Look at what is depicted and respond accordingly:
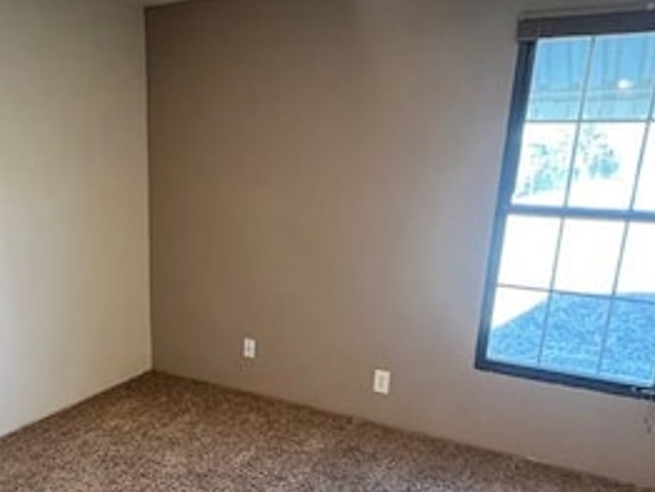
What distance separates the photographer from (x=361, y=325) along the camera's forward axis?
3.61 meters

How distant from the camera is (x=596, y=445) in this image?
324 cm

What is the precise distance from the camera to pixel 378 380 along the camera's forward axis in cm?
361

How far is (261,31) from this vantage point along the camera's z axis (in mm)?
3638

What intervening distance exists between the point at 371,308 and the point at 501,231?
723 mm

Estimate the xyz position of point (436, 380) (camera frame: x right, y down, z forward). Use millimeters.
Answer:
(513, 701, 3485)

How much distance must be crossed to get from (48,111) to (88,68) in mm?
373

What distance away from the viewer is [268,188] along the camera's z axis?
3726mm

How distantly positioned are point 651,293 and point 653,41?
0.99 m

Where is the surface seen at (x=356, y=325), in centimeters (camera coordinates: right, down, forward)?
(12, 44, 363)

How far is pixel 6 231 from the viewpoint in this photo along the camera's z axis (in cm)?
308

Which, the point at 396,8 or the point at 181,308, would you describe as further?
the point at 181,308

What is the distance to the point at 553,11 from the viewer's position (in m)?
3.12

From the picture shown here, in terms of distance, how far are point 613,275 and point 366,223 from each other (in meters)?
1.10

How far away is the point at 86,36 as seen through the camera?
11.4 ft

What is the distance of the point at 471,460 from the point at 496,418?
0.80 feet

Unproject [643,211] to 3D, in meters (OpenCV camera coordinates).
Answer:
(1.23, -0.10, 3.11)

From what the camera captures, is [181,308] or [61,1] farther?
[181,308]

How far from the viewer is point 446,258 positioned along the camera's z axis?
340cm

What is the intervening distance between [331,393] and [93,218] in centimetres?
164

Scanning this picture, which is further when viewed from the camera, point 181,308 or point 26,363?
point 181,308
